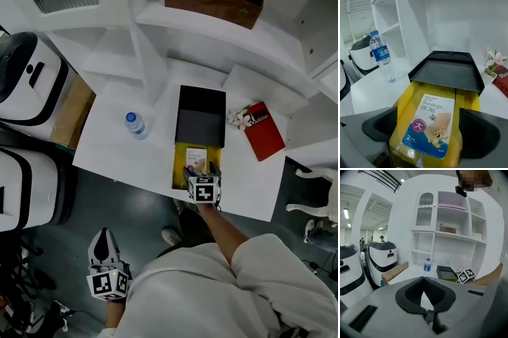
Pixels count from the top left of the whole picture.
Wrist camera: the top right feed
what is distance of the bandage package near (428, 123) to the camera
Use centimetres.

Looks like 14 centimetres.

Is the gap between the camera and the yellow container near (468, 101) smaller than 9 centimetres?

No

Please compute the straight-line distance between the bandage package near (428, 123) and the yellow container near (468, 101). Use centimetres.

Just about 13 centimetres.

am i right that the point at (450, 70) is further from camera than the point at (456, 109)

Yes

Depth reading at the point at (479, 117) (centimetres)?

Its depth is about 7 centimetres.

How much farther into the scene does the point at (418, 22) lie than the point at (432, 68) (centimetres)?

Around 5 centimetres, I think.

